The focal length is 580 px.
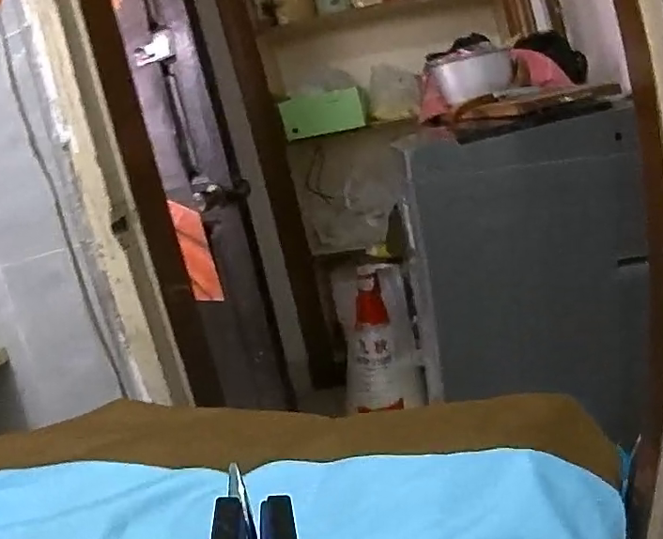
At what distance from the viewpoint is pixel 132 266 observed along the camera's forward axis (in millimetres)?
710

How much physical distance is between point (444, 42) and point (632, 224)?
1.079 metres

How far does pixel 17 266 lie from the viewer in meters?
0.707

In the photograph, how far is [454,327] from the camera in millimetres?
1019

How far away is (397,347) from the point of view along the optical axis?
1630mm

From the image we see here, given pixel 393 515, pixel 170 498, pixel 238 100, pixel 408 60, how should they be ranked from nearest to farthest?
pixel 393 515 < pixel 170 498 < pixel 238 100 < pixel 408 60

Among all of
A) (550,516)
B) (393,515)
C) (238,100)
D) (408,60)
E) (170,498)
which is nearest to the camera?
(550,516)

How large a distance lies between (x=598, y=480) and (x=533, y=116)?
81.9 centimetres

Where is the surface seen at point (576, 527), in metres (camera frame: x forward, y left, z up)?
(0.229, -0.117, -0.112)

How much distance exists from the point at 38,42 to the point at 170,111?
726 mm

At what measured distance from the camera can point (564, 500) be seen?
0.241m

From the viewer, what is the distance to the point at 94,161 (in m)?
0.663

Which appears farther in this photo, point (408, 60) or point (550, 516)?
point (408, 60)

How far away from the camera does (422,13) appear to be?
1.771m

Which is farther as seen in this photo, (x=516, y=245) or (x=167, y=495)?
(x=516, y=245)

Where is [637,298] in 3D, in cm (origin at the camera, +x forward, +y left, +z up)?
(96.9, -57.2, -3.1)

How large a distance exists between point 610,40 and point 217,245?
1.057 metres

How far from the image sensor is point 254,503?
27.7 cm

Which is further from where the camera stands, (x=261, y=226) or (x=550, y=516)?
(x=261, y=226)

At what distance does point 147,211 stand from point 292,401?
85.9 cm

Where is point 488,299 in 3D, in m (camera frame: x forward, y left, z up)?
(0.995, -0.278, -0.046)

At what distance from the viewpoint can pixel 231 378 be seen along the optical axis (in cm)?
146.6

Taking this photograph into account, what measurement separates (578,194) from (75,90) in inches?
31.29
